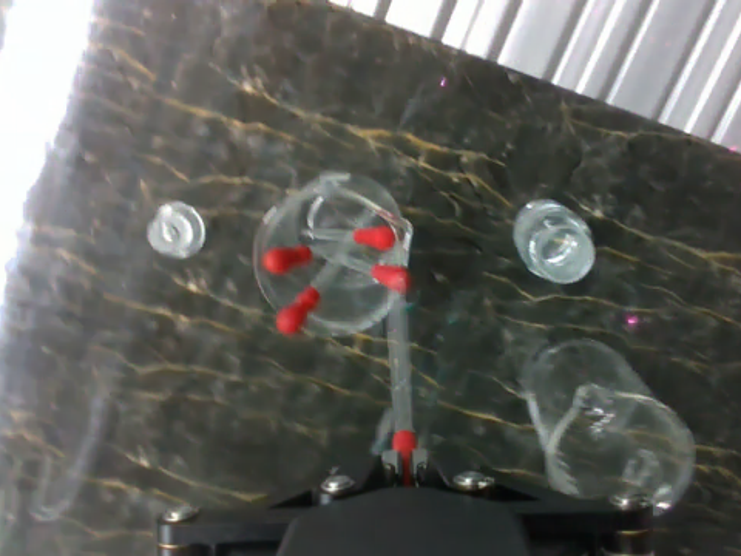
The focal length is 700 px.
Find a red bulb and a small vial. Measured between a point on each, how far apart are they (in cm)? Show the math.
Red bulb: pixel (375, 237), depth ≈ 40.4 cm
Small vial: pixel (554, 244), depth ≈ 43.7 cm
Difference in the image plane ≈ 11.0 cm
Depth difference = 43.7 − 40.4 = 3.3 cm
Total distance = √(difference in the image plane² + depth difference²) = √(11.0² + 3.3²) = 11.5 cm
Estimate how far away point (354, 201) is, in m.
0.484
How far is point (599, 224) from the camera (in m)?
0.496
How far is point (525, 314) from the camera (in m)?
0.512
